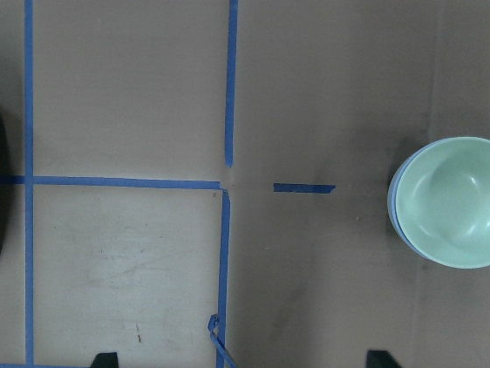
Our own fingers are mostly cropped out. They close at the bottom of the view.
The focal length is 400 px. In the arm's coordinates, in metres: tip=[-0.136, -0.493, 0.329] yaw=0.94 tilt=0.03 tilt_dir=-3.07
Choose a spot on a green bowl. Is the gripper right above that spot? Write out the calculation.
Green bowl: at (450, 214)
Spot straight below the gripper: (228, 234)
Gap right in the picture ≈ 0.261 m
Gap up in the picture ≈ 0.024 m
Picture right, in the arm's axes = (cos(yaw), sin(yaw)) = (cos(0.94), sin(0.94)) = (0.590, 0.808)
Picture up, in the arm's axes = (-sin(yaw), cos(yaw)) = (-0.808, 0.590)
Move = gap right * picture right + gap up * picture up = 0.261 * (0.590, 0.808) + 0.024 * (-0.808, 0.590) = (0.135, 0.225) m
Goal = tip + move = (-0.136, -0.493) + (0.135, 0.225) = (-0.001, -0.268) m
Distance to move = sqrt(0.135^2 + 0.225^2) = 0.262 m
Lined up (within 0.02 m)? 0.262 >= 0.02, so no
